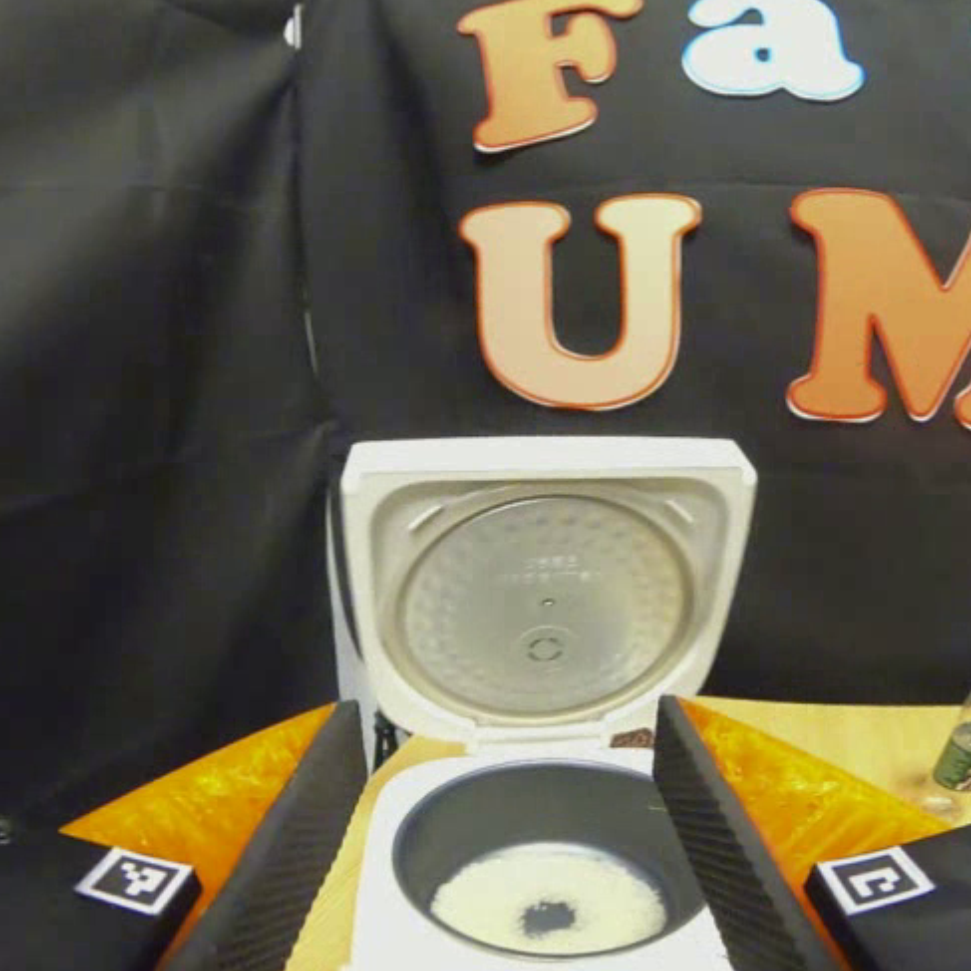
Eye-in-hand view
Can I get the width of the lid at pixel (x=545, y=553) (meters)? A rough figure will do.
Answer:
Roughly 0.23 m.
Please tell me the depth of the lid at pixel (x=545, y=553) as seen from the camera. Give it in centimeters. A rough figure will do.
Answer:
The lid at pixel (x=545, y=553) sits about 37 cm away.
